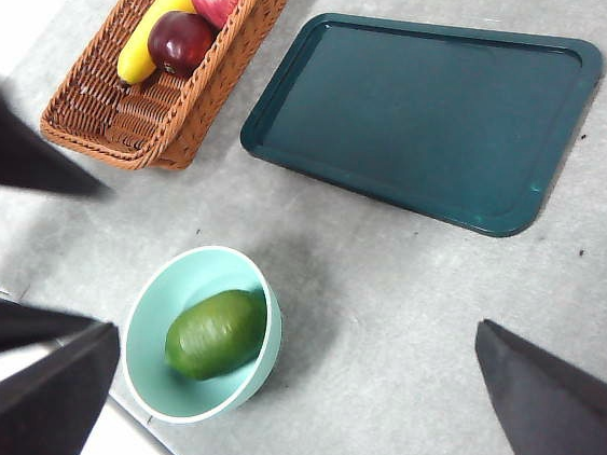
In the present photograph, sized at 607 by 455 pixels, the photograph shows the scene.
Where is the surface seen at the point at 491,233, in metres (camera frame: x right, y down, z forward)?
(0.126, 0.004, 0.328)

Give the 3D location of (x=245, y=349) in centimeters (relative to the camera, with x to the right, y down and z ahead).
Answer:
(-4.1, 8.6, 34.2)

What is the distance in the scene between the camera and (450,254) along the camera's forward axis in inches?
13.34

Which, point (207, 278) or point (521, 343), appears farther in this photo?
point (207, 278)

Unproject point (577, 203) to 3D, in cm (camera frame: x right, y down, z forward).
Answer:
(17.8, -1.6, 31.9)

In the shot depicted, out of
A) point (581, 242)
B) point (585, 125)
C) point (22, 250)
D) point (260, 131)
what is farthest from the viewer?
point (22, 250)

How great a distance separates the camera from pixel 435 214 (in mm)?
349

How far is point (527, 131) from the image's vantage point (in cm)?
34.8

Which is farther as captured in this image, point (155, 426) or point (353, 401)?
point (155, 426)

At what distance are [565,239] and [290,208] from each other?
0.666 feet

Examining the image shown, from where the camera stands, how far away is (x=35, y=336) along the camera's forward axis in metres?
0.201

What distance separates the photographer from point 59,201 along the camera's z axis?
1.764ft

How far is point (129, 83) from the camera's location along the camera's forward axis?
51.9 cm

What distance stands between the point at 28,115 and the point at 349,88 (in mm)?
456

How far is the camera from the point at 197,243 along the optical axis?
43.4cm

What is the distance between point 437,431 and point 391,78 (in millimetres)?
279

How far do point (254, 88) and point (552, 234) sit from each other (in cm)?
30.5

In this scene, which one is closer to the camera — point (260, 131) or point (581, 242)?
point (581, 242)

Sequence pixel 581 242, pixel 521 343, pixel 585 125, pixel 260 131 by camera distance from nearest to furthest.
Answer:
pixel 521 343 → pixel 581 242 → pixel 585 125 → pixel 260 131

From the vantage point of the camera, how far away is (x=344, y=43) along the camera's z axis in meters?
0.457

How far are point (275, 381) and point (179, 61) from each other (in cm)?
31.6

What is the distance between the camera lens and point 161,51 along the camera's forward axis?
473mm

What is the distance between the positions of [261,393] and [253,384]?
0.145ft
